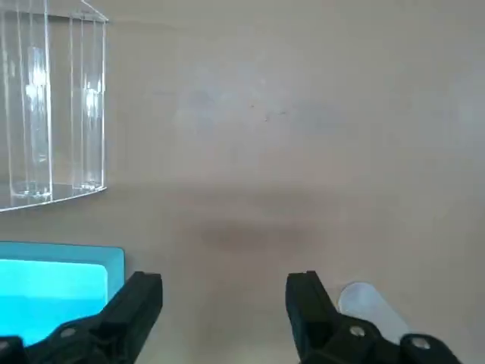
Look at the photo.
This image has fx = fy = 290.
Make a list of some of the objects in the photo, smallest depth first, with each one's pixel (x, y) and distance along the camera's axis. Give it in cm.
- clear acrylic container: [52, 85]; 53.8 cm
- white plastic object: [361, 300]; 57.3 cm
- blue plastic tray: [43, 287]; 60.2 cm

